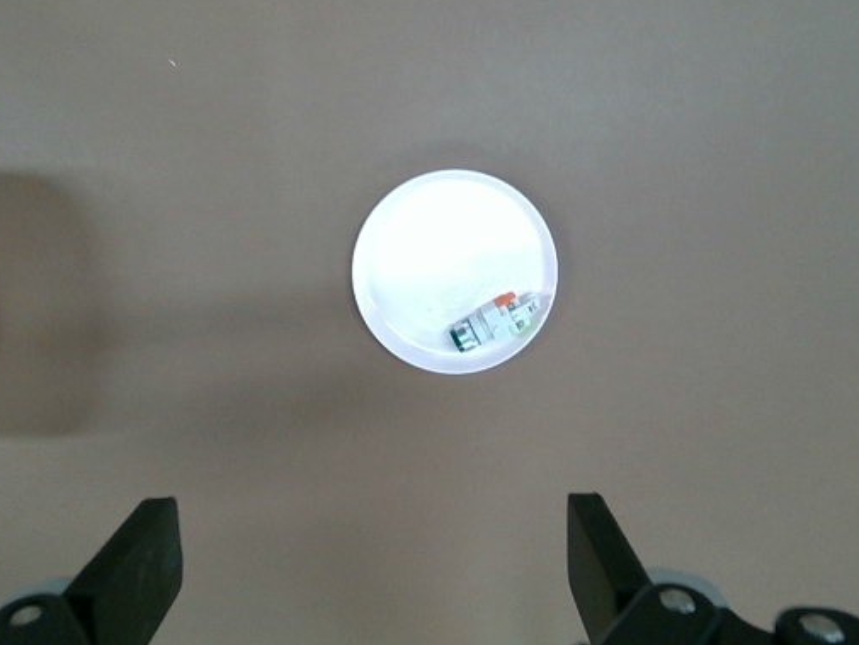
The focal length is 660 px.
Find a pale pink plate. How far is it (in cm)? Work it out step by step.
Position in the image: (422, 259)
Opposite edges: (352, 272), (557, 272)
Span in pixels = 557 - 352 = 205 px
True span ~ 18.6 cm
Distance from the camera = focal length * true span / span in pixels = 660 * 18.6 / 205 = 59.9 cm
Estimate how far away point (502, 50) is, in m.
0.587
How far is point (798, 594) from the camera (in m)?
0.644
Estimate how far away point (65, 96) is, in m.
0.600
